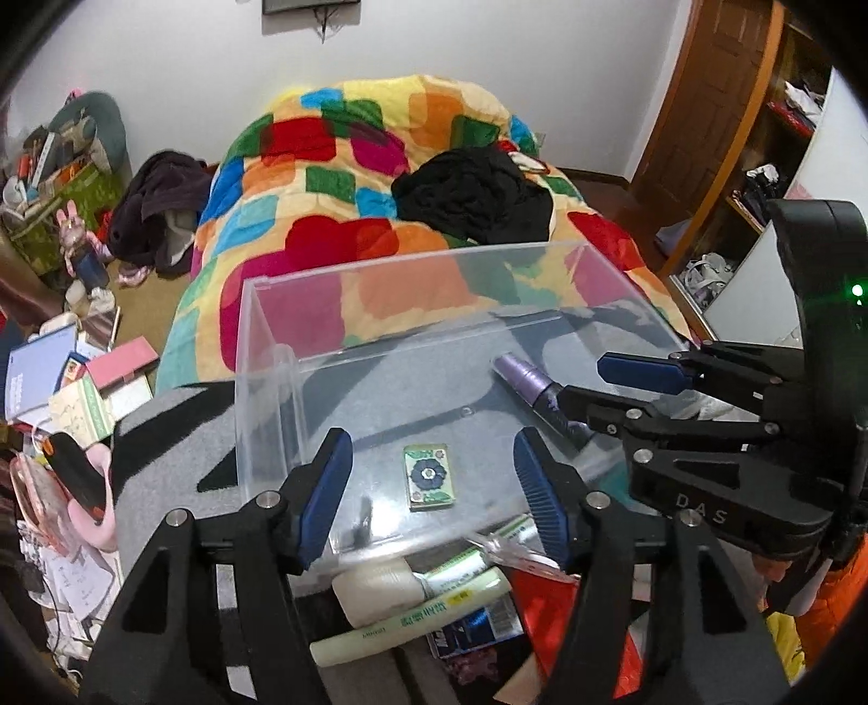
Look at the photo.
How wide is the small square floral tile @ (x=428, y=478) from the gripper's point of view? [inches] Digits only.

1.0

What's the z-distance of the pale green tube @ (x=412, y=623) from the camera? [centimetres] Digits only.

11.7

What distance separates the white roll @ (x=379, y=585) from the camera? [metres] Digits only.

0.116

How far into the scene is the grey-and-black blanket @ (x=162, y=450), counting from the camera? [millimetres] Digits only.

172

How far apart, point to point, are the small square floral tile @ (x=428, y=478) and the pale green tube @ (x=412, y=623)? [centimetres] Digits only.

8.1

